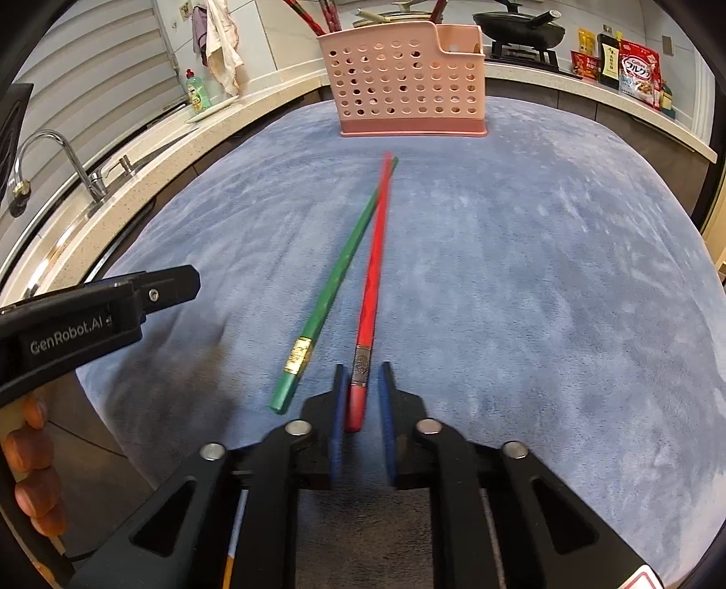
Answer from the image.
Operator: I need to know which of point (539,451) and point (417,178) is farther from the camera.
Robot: point (417,178)
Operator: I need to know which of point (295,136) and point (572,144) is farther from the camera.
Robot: point (295,136)
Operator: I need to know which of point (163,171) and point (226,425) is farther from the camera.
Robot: point (163,171)
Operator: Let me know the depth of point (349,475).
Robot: 10.1 centimeters
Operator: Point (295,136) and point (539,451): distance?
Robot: 45.5 centimeters
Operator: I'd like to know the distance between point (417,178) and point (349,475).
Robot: 22.2 centimeters
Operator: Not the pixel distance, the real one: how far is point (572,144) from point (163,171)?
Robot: 60.6 centimeters
